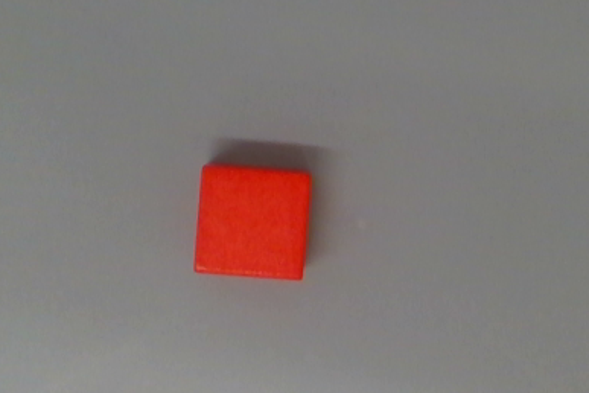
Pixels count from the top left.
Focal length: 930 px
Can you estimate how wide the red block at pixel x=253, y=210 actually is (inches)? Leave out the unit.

1.7

